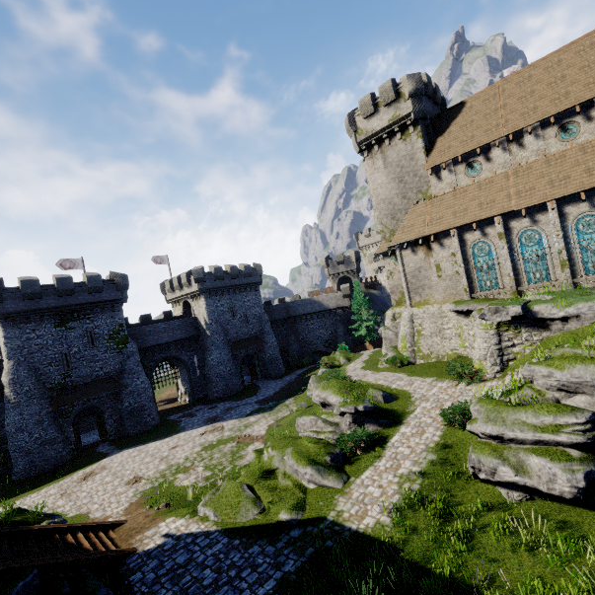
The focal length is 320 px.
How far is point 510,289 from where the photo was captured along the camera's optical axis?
72.6ft

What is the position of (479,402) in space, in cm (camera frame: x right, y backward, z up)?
(706, -1218, -407)

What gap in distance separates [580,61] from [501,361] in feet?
72.3

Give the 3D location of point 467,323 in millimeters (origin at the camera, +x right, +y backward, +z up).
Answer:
(12575, -23214, -1914)

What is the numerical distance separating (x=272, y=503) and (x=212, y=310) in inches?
1291

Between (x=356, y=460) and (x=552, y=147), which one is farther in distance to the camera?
(x=552, y=147)

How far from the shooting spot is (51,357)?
29999mm

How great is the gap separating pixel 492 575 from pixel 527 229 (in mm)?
20827

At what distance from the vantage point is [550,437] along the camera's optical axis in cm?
960

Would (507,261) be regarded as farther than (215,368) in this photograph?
No

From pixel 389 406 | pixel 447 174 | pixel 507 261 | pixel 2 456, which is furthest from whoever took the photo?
pixel 2 456

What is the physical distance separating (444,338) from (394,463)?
581 inches

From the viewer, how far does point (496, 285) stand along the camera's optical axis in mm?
23093

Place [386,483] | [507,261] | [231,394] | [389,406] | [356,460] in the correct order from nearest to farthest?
[386,483], [356,460], [389,406], [507,261], [231,394]

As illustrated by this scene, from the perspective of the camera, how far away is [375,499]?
11.5 meters

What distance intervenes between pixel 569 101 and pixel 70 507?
138 ft

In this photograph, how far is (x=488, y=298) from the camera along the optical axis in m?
23.1

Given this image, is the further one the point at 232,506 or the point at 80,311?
the point at 80,311

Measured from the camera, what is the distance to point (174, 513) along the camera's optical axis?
13.6 meters

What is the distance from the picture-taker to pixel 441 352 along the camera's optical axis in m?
25.3

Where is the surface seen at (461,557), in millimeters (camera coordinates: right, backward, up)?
(4522, -8657, -7159)

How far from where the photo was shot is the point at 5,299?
1101 inches

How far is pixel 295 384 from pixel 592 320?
29837 mm
